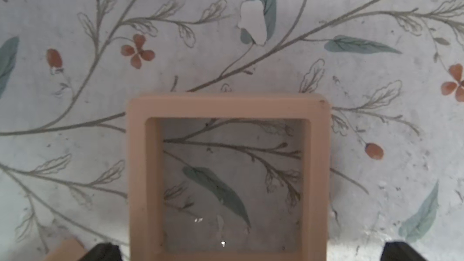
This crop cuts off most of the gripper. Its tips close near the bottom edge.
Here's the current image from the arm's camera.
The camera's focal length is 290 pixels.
The distance from the fingertips to the pale pink brooch box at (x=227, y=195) is 0.03 meters.
